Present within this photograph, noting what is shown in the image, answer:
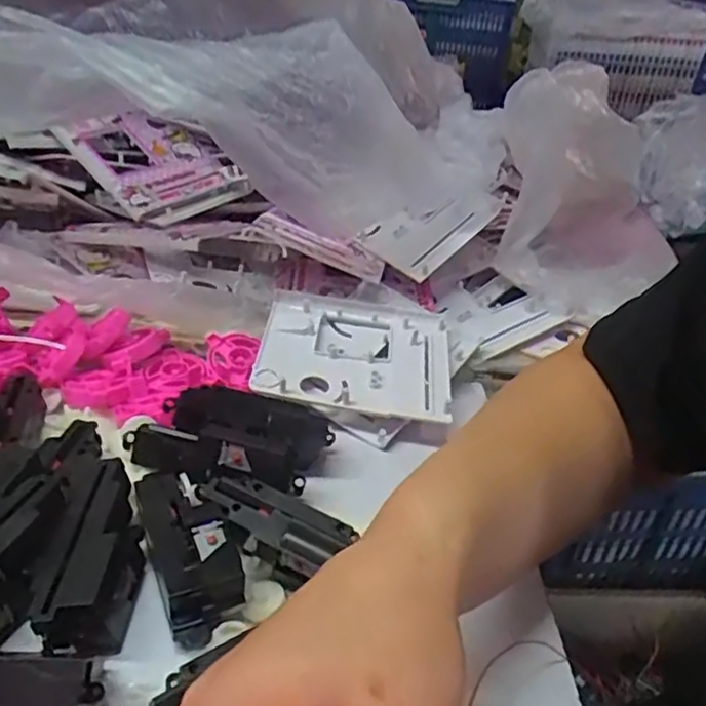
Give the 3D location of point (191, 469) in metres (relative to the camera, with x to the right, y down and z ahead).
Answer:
(-0.093, 0.067, 0.390)

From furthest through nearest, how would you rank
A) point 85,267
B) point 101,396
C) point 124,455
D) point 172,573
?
point 85,267 → point 101,396 → point 124,455 → point 172,573

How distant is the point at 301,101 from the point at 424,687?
36.1 centimetres

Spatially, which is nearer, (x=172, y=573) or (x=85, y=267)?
(x=172, y=573)

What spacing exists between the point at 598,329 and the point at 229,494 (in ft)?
0.730

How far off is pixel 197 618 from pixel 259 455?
9.6 centimetres

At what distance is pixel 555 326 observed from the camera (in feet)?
1.900

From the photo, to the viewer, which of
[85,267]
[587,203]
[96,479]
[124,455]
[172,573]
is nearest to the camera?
[172,573]

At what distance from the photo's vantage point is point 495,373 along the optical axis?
1.796ft

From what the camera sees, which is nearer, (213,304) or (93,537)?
(93,537)

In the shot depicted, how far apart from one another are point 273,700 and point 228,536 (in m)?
0.168

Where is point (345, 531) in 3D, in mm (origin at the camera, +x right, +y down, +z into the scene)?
(-4, 94, 357)

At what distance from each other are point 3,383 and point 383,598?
0.351m

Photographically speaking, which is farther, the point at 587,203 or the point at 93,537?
the point at 587,203

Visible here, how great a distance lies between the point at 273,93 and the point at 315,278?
8.14 inches

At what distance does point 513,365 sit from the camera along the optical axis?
0.560 meters

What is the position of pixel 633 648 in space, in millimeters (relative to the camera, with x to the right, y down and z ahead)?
(431, 453, 1035)

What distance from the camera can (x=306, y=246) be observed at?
21.71 inches

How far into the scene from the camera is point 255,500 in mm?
361

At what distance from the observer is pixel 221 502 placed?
1.175 ft

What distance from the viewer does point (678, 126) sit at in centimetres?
79.4

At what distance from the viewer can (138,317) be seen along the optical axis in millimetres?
499

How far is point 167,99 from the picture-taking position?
40.9 centimetres
